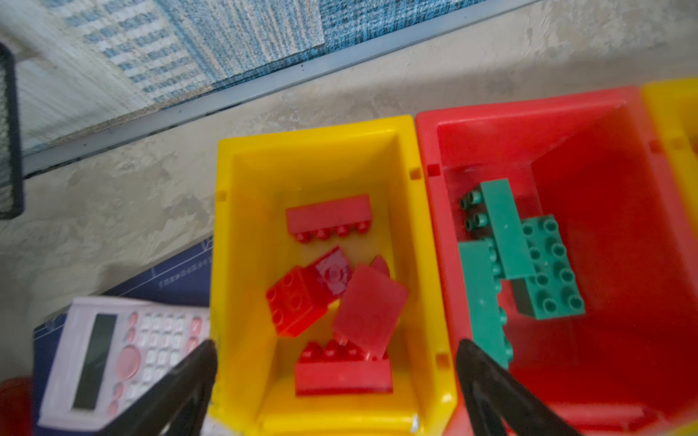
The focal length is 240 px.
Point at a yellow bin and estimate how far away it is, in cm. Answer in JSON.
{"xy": [280, 171], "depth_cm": 17.7}
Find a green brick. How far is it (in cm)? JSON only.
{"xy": [546, 294], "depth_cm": 16.5}
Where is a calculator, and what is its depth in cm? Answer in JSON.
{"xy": [124, 338], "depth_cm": 18.5}
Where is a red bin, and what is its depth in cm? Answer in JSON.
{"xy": [607, 364], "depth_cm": 15.3}
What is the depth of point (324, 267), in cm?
18.3
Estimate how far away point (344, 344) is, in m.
0.171
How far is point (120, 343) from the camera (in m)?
0.185
